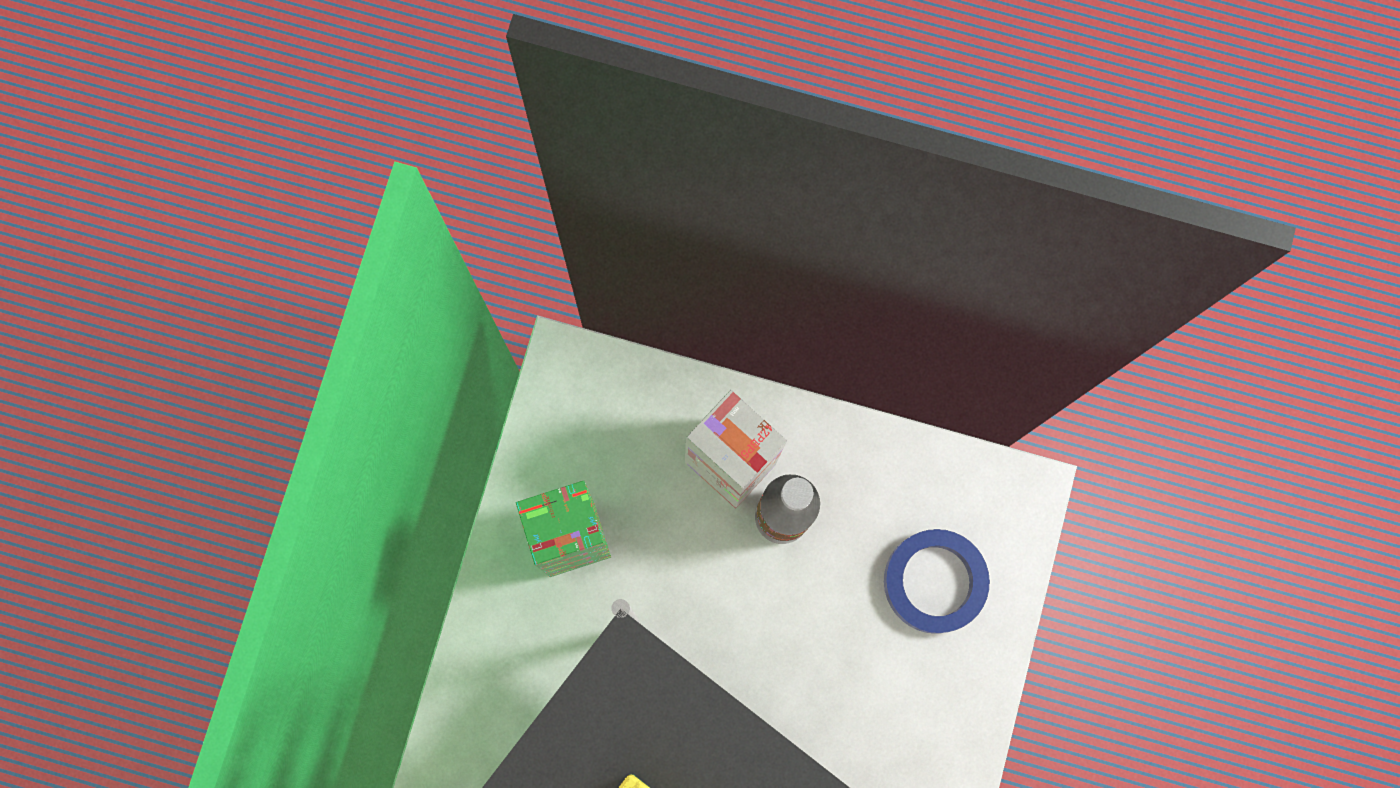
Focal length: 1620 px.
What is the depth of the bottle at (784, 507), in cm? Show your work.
Physical size ≈ 5.7 cm
Endpoints: (762, 496), (813, 522)
Size in the image = sqrt((813 - 762)^2 + (522 - 496)^2) = 57 px
Depth = focal length * physical size / size in the image = 1620 * 5.7 / 57 = 162.0 cm
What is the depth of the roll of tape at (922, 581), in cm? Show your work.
Physical size ≈ 11.4 cm
Endpoints: (884, 581), (989, 581)
Size in the image = 989 - 884 = 105 px
Depth = focal length * physical size / size in the image = 1620 * 11.4 / 105 = 175.9 cm
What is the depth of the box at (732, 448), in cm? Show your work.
Physical size ≈ 8.2 cm
Endpoints: (702, 420), (763, 476)
Size in the image = sqrt((763 - 702)^2 + (476 - 420)^2) = 83 px
Depth = focal length * physical size / size in the image = 1620 * 8.2 / 83 = 160.0 cm
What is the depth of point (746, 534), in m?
1.777
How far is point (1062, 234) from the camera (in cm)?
138.6
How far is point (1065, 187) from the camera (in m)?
1.281
